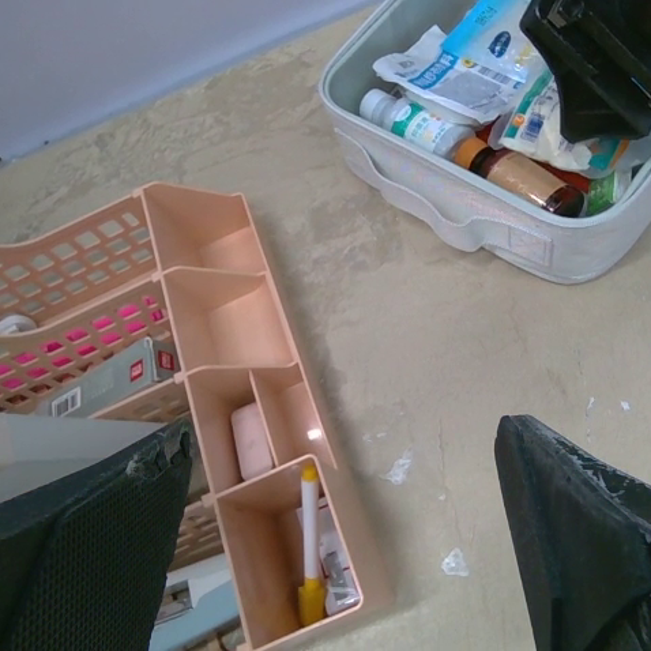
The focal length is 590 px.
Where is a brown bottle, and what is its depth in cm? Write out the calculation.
Pixel: (500, 166)
Edges: (461, 145), (584, 208)
Apparent size = √((584 − 461)² + (208 − 145)²) = 138 px
True size ≈ 10.5 cm
Depth = focal length × true size ÷ apparent size = 590 × 10.5 ÷ 138 = 44.9 cm
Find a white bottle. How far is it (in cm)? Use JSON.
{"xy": [401, 116], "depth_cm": 46.0}
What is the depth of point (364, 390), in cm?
42.8
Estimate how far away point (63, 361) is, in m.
0.440
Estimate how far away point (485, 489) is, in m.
0.384
